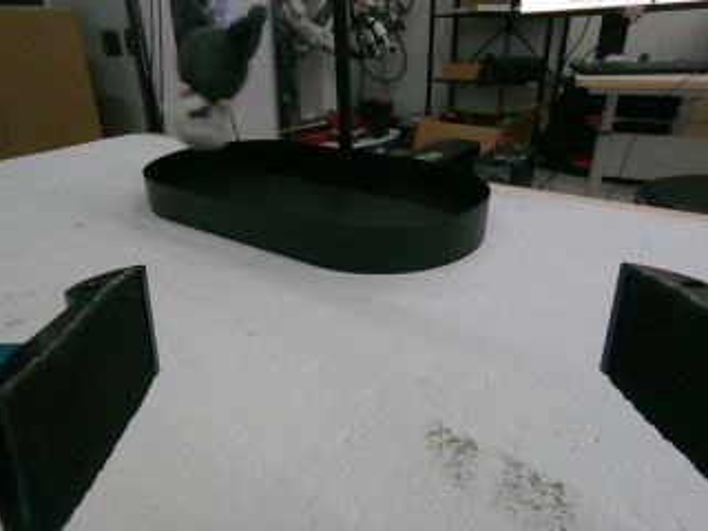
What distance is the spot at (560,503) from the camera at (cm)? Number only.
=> 14.9
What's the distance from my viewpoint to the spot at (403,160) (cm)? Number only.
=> 40.9
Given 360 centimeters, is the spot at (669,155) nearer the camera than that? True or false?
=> True.
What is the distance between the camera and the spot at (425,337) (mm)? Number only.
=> 229
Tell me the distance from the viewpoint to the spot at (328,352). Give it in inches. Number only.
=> 8.6
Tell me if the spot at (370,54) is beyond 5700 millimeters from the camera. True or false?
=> False.
